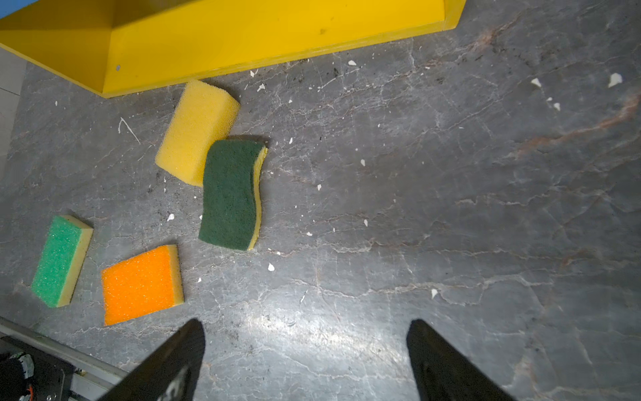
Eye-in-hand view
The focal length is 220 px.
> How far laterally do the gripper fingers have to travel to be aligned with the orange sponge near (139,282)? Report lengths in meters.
Maybe 0.203 m to the left.
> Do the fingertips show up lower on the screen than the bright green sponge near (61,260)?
Yes.
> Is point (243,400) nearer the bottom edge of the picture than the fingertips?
Yes.
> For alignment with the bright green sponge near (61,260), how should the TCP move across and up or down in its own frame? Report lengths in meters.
It's 0.363 m to the left and 0.138 m down in the gripper's frame.
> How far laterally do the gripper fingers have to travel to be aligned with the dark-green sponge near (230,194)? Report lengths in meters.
Maybe 0.079 m to the left.
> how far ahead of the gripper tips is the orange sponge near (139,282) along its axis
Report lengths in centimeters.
About 14.6 cm.
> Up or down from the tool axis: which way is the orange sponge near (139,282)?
In the gripper frame, pointing straight at the orange sponge near (139,282) requires the gripper to move down.
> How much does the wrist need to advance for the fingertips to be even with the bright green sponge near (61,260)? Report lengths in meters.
0.205 m.
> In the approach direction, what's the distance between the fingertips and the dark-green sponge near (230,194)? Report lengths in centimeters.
16.0 cm in the pointing direction.
